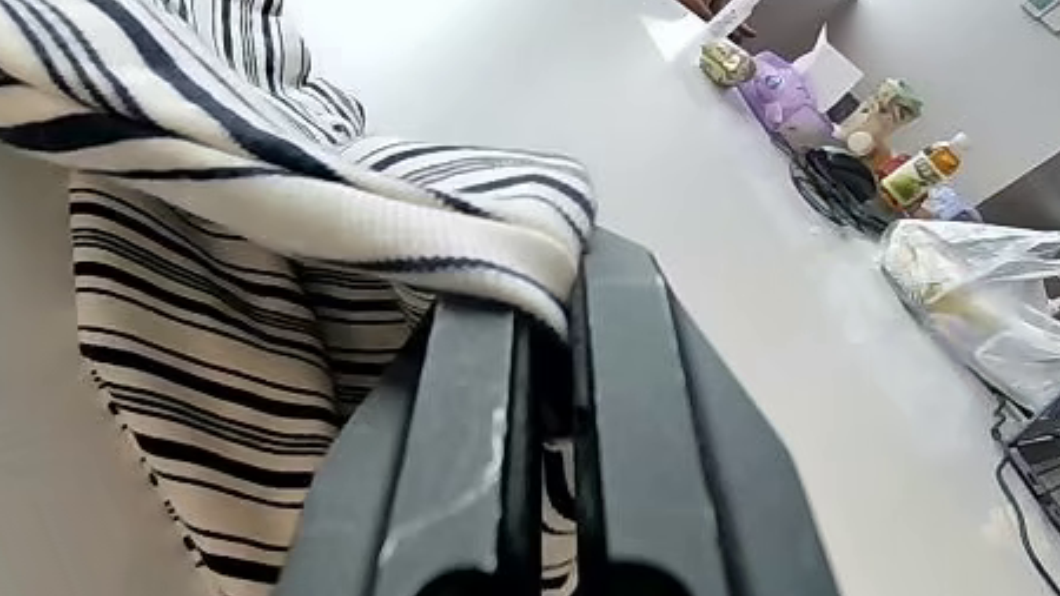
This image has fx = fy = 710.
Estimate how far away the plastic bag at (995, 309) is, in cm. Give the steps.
Real size ≈ 17.5 cm
Opposite edges: (989, 383), (1003, 230)
Size in the image = √((1003 − 989)² + (383 − 230)²) = 154 px
Distance = focal length × real size ÷ size in the image = 710 × 17.5 ÷ 154 = 80.7 cm
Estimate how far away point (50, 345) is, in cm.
17.5
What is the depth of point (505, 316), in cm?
7.1
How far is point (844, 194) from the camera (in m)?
0.966
